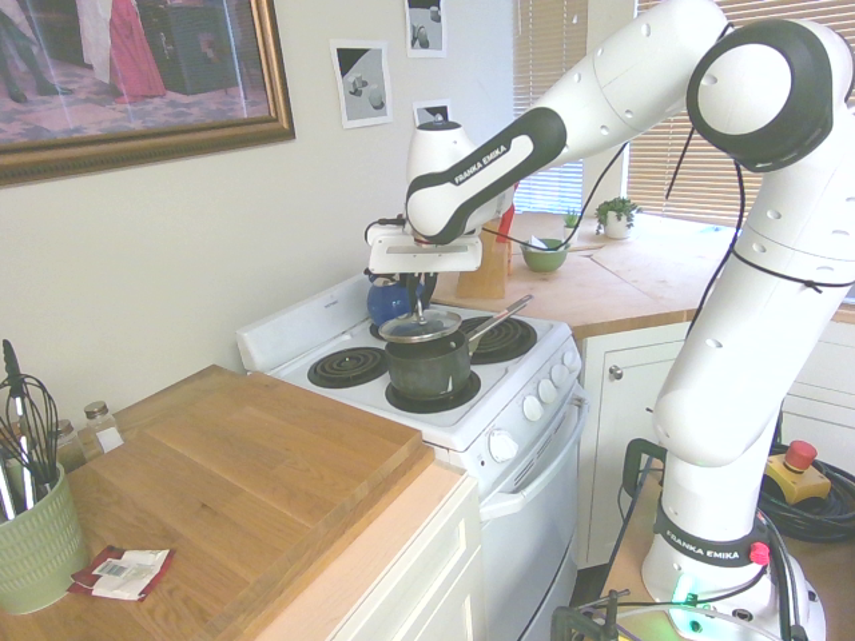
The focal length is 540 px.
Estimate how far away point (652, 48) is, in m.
0.533
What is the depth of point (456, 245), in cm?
91.6
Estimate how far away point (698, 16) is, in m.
0.511
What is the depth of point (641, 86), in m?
0.553
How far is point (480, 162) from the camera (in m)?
0.657
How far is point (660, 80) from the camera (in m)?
0.543
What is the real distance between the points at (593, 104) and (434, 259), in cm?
39.9
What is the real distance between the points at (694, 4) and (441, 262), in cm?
51.7
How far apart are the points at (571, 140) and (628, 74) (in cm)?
8.7
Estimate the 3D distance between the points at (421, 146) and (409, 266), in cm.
21.1
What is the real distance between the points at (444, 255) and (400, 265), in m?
0.078
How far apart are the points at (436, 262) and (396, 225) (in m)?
0.098
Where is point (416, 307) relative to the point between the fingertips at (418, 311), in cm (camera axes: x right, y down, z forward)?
-0.5, -0.7, -2.1
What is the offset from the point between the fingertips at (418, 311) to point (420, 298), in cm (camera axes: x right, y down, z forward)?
0.3, -2.4, -3.2
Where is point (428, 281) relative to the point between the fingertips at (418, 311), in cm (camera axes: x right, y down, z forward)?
1.8, -5.4, -5.2
